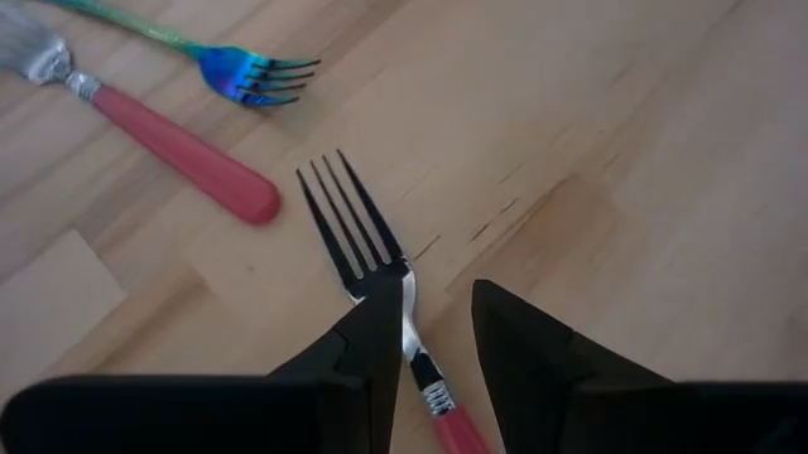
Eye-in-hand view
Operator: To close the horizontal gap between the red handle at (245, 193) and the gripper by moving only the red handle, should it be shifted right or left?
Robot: right
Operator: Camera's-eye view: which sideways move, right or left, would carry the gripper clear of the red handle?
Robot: right
